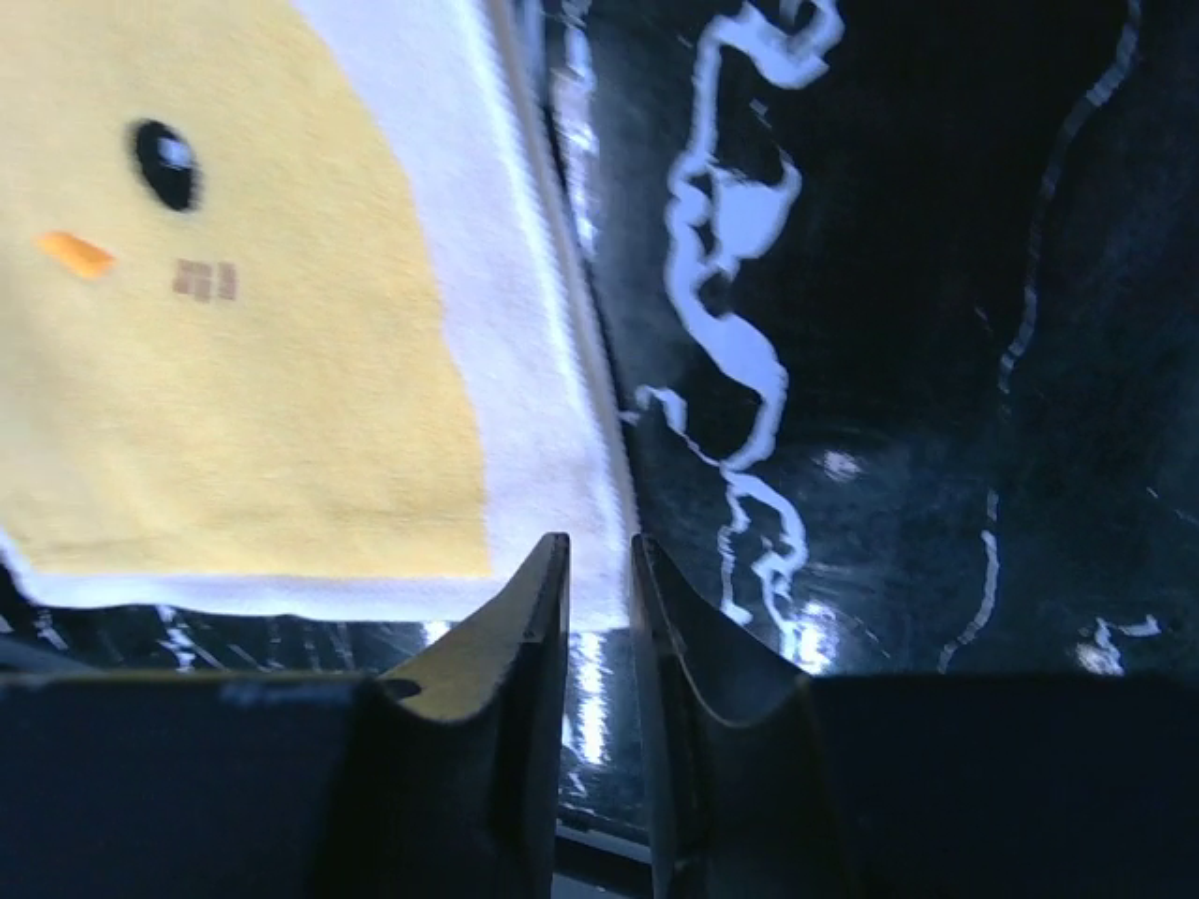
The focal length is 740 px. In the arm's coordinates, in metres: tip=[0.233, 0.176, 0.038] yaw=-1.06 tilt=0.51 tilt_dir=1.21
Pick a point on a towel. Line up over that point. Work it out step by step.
Towel: at (306, 384)
Where the gripper would land: (643, 481)
Offset right in the picture ≈ -0.087 m
Offset up in the picture ≈ 0.017 m
Picture right, in the arm's axes = (cos(yaw), sin(yaw)) = (cos(-1.06), sin(-1.06)) = (0.489, -0.872)
Picture up, in the arm's axes = (-sin(yaw), cos(yaw)) = (0.872, 0.489)
Move = offset right × picture right + offset up × picture up = -0.087 × (0.489, -0.872) + 0.017 × (0.872, 0.489) = (-0.028, 0.084) m
Goal = tip + move = (0.233, 0.176) + (-0.028, 0.084) = (0.205, 0.260) m
Distance to move = √((-0.028)² + 0.084²) = 0.089 m
Lined up to begin with (within 0.02 m)? 0.089 ≥ 0.02, so no
